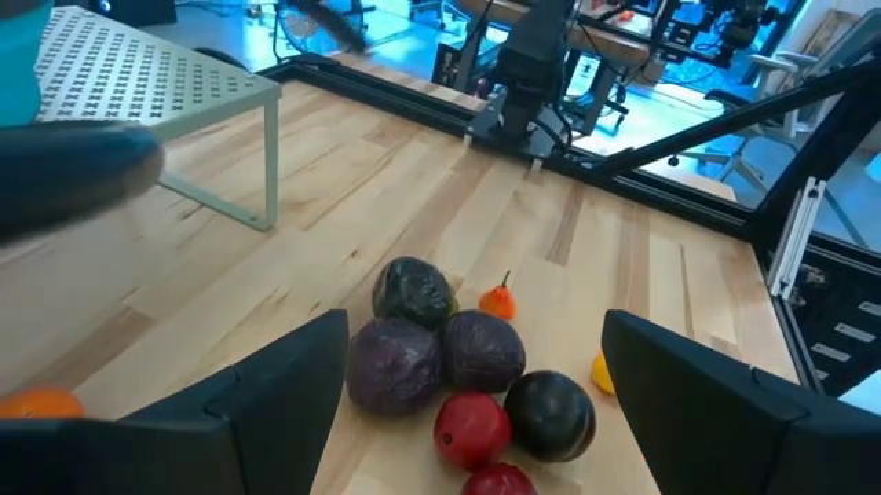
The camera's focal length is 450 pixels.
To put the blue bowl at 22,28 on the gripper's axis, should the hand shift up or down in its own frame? The gripper should go up.
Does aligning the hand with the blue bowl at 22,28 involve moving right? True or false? False.
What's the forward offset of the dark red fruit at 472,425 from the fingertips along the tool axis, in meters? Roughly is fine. The dark red fruit at 472,425: 0.11 m.
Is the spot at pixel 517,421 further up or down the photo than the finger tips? The spot at pixel 517,421 is further down in the photo.
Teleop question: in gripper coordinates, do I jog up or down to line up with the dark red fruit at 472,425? You'd move down.
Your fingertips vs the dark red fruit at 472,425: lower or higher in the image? In the image, the fingertips appear higher than the dark red fruit at 472,425.
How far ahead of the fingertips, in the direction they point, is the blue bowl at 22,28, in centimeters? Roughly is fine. The blue bowl at 22,28: 11 cm.
